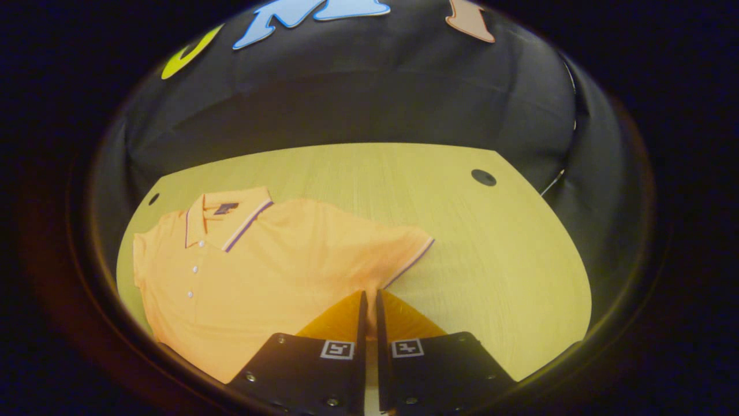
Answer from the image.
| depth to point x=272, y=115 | 309 millimeters |
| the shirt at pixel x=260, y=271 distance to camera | 154 millimeters |
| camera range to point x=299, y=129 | 345 millimeters |
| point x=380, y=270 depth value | 155 millimeters |
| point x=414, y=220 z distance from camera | 222 millimeters |
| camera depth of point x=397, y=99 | 308 millimeters |
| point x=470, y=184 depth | 278 millimeters |
